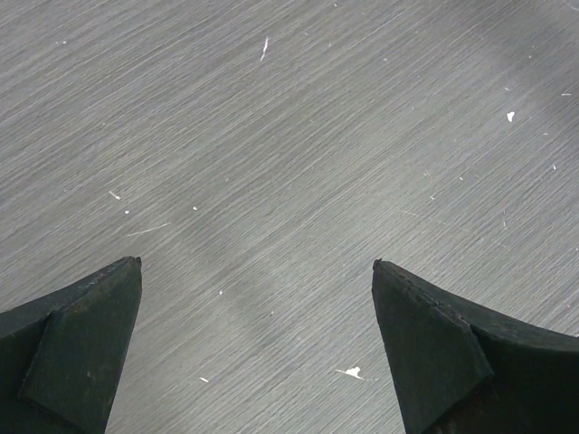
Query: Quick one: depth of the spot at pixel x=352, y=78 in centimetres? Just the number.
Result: 36.4
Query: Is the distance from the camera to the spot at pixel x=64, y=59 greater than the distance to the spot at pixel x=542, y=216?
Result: no
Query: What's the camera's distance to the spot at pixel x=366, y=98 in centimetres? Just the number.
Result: 36.3
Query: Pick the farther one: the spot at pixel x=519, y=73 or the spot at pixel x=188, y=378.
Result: spot at pixel x=519, y=73
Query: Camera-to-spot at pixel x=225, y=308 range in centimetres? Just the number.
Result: 31.5
